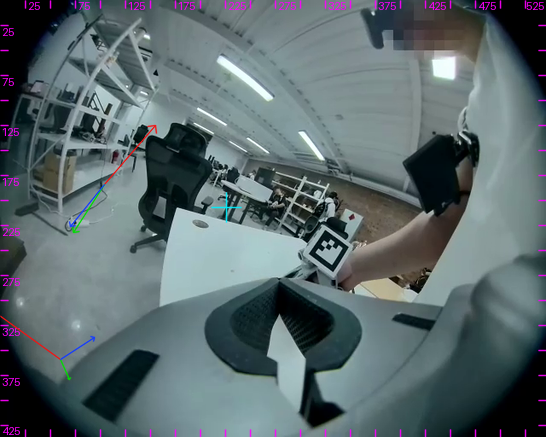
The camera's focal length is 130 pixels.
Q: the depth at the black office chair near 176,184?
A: Around 73.4 cm.
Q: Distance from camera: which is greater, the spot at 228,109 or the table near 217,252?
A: I'd go with the spot at 228,109.
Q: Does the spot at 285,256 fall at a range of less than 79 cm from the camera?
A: Yep
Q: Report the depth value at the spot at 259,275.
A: 33.4 cm.
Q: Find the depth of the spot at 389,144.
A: 188.3 cm or so.
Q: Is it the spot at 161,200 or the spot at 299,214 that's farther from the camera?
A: It would be the spot at 299,214.
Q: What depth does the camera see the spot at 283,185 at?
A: Looks like 479.9 cm.
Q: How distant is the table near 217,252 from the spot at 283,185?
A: Roughly 466.0 cm in a straight line.
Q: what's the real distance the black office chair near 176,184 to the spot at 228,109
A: Roughly 452.2 cm.
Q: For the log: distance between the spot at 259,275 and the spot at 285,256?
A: My estimate is 21.5 cm.
